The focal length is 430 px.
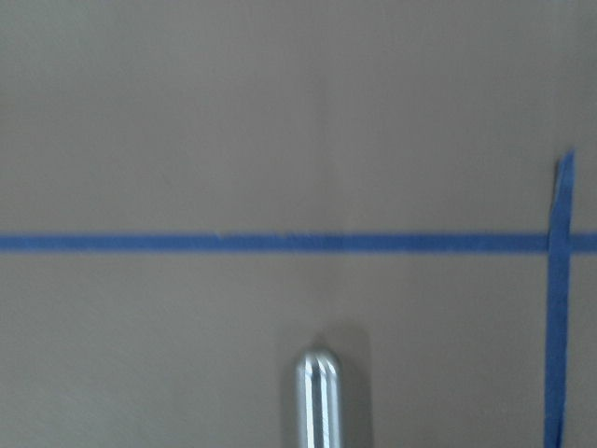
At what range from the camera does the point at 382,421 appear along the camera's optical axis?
22.5 cm

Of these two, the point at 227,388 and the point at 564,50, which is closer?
the point at 564,50

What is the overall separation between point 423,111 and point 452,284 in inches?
3.35

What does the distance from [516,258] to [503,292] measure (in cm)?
1.8

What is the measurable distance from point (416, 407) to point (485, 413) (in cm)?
3.4

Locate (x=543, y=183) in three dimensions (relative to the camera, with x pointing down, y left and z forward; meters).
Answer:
(-0.020, -0.114, 0.202)

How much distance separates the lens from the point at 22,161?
24.5 cm

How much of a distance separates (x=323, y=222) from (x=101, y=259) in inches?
4.97

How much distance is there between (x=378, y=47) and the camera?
8.17 inches

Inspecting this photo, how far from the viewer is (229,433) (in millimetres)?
238

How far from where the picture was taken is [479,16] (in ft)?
0.654

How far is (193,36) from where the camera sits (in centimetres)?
22.1

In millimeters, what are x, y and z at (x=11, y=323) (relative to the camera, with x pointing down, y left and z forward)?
(57, 170, 255)

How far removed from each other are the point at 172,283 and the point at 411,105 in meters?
0.155

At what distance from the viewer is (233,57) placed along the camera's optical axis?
21.9cm

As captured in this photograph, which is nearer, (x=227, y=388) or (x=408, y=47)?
(x=408, y=47)

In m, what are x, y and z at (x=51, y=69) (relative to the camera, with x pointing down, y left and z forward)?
(-0.086, 0.135, 0.236)

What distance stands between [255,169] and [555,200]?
145 mm

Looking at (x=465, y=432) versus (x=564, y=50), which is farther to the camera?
(x=465, y=432)

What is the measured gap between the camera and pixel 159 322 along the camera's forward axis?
0.786 feet

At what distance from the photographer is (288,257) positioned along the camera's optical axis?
0.737ft
